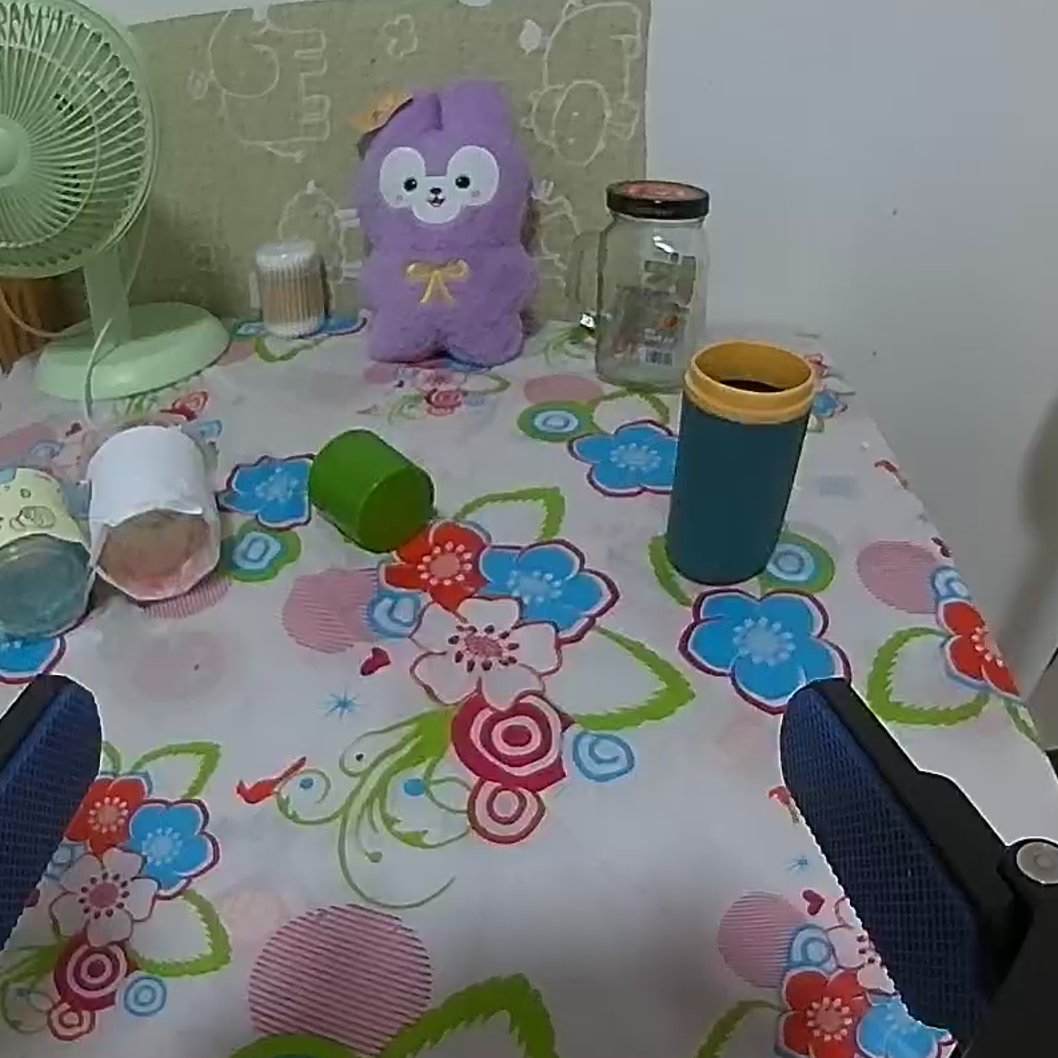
If someone named the wrong side of the small green cup @ (x=368, y=487) for the pale yellow patterned cup @ (x=22, y=538) from the camera's view, which side would a correction say: right or left?
Left.

To approach the purple plush toy from the side facing the white cup @ (x=155, y=514), do I come in from the right or left, in the camera view?
Left.

With image x growing to the right, if the target is the purple plush toy and the gripper is at the pale yellow patterned cup @ (x=22, y=538), is the error (target x minus gripper x) positive or negative?
Positive.

Pulled directly away from the camera, would the white cup @ (x=155, y=514) lead the way ahead of the purple plush toy?
No.

To put a marker next to the white cup @ (x=155, y=514) on the side nearest the small green cup @ (x=368, y=487), should it go on the left or right of the white cup @ (x=155, y=514) in the photo?
Right.

Would a small pan to the right move the green desk fan closer to the edge of the picture?
Yes.

